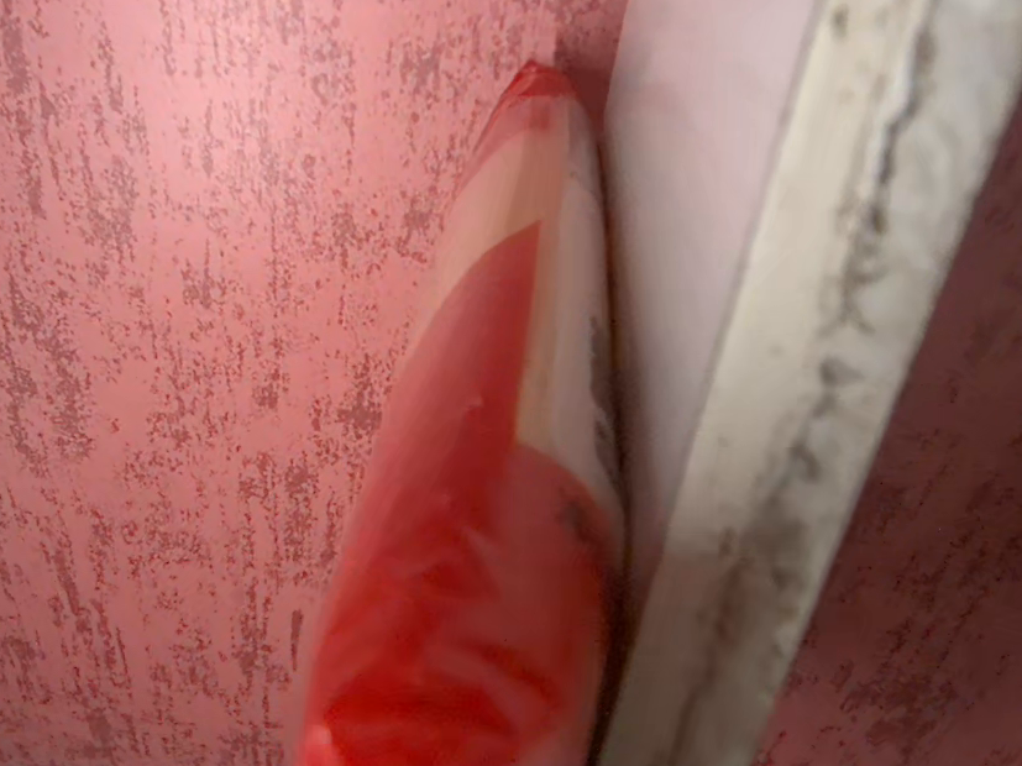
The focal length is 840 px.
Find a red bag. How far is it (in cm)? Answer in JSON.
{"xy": [462, 628], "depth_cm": 7.3}
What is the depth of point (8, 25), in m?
0.363
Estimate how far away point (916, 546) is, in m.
0.409
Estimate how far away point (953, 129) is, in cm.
6.2
